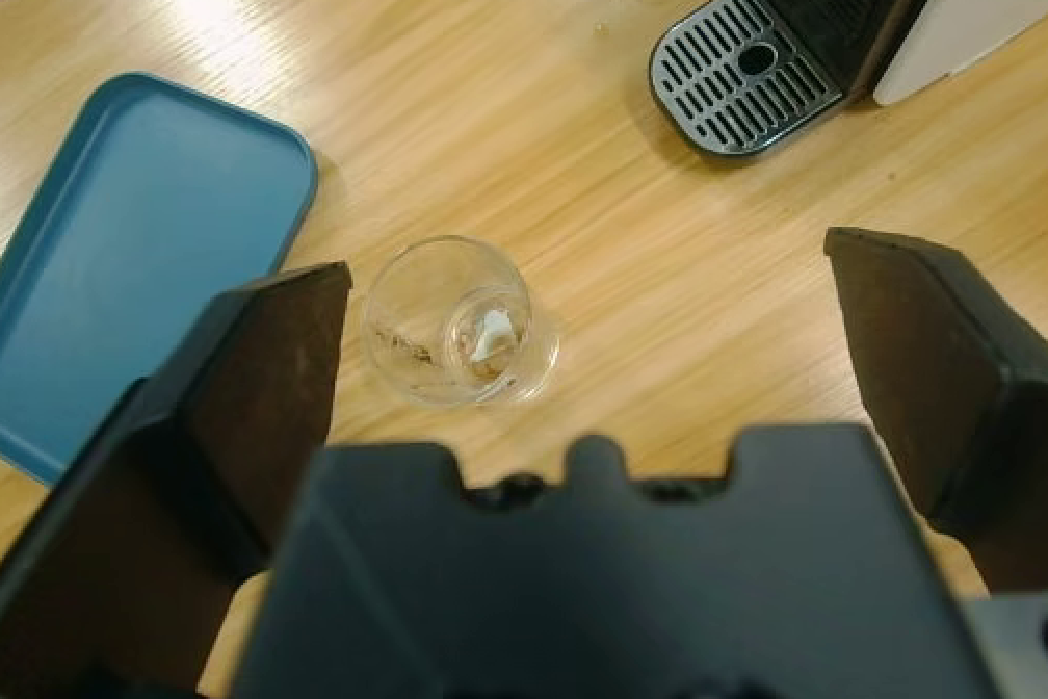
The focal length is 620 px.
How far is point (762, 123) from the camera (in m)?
0.309
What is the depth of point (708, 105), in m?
0.315
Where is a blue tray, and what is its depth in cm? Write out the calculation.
Location: (132, 259)
Endpoints: (23, 471), (227, 104)
Size in the image = √((227 − 23)² + (471 − 104)²) = 420 px
Real size ≈ 24.5 cm
Distance from the camera = focal length × real size ÷ size in the image = 620 × 24.5 ÷ 420 = 36.2 cm
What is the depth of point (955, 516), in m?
0.086
